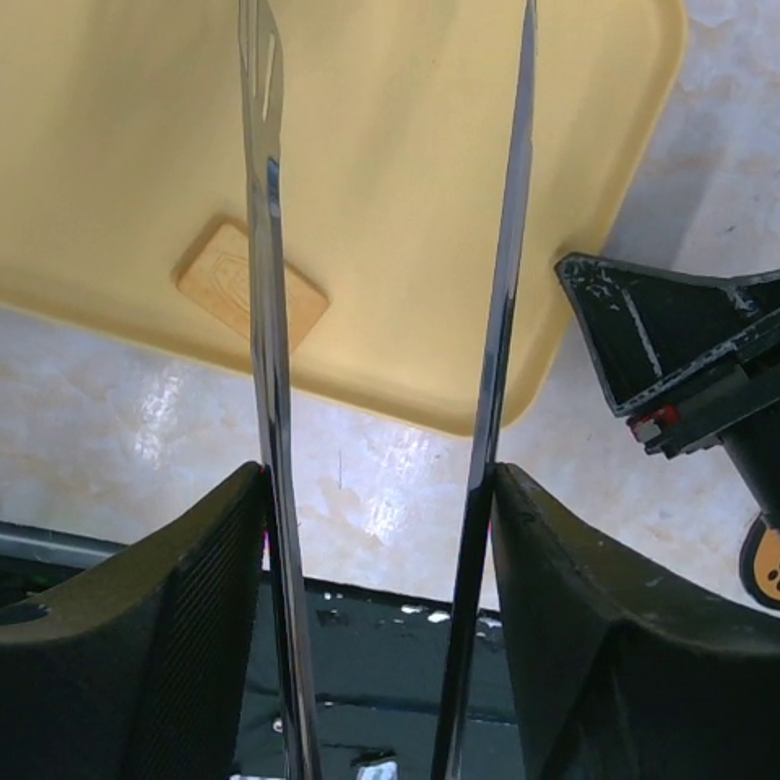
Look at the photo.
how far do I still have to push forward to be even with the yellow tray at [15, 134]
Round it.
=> 16 cm
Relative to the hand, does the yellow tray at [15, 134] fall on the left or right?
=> Left
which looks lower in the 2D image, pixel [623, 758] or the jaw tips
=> Pixel [623, 758]
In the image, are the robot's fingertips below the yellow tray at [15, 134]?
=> Yes
